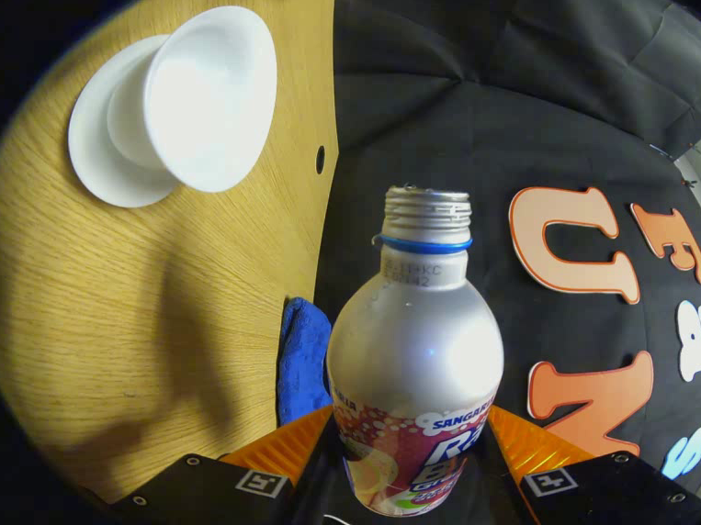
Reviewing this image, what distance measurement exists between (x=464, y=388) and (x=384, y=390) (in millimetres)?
22

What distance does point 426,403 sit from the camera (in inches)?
2.74

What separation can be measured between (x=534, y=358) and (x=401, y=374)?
1.506ft

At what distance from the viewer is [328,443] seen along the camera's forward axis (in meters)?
0.10

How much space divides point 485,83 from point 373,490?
2.848 ft

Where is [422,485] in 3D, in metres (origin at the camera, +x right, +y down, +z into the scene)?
(0.024, 0.105, 0.087)

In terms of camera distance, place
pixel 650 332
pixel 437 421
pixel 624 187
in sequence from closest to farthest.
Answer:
pixel 437 421, pixel 650 332, pixel 624 187

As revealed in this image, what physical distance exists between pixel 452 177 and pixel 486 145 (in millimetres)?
148

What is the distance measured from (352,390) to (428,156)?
2.022 feet

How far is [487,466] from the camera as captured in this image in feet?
0.25

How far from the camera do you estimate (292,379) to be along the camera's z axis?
355 mm

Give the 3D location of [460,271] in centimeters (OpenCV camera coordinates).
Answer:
(3.2, 0.3, 8.1)

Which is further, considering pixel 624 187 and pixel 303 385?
pixel 624 187

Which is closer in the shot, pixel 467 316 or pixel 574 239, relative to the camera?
pixel 467 316

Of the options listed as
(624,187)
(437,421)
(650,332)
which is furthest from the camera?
(624,187)

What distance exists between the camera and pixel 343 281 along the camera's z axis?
0.51 metres

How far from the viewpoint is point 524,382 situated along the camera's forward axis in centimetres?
38.5

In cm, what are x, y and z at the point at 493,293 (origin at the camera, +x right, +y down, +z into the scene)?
(24.3, 5.9, 46.0)

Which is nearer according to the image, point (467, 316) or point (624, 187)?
point (467, 316)

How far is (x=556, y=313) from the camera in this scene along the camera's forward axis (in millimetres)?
423

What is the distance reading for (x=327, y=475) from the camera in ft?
0.28

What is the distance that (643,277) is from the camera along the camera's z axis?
0.43 meters
